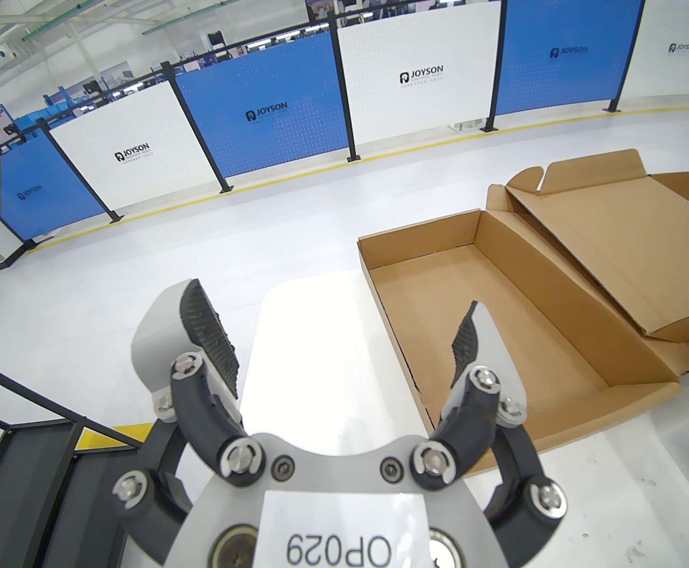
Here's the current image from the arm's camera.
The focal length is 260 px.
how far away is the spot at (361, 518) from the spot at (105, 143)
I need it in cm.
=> 332.4 cm.
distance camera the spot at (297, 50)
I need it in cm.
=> 201.3 cm.
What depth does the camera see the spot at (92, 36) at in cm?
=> 251.1 cm.
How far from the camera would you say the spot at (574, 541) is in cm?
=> 17.5 cm.
